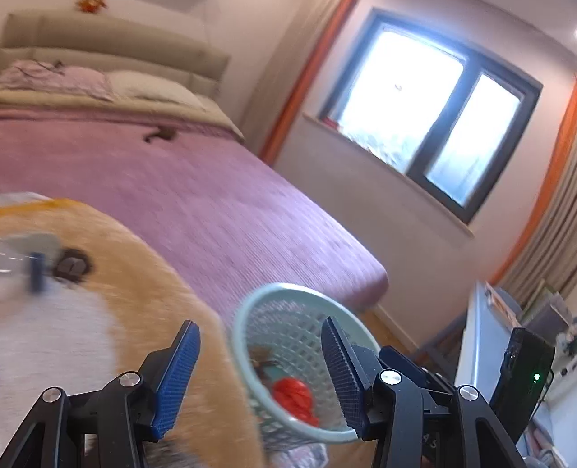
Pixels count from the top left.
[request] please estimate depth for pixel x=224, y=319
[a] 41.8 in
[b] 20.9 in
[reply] b
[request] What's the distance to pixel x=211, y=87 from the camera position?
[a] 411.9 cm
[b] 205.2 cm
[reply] b
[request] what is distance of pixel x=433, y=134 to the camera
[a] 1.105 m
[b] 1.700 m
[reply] b
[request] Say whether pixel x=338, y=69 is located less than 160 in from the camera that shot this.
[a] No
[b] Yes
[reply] b
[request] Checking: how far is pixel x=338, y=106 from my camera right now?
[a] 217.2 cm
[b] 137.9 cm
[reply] a
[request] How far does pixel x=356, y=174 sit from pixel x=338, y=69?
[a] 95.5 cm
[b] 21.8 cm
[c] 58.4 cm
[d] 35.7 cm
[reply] a
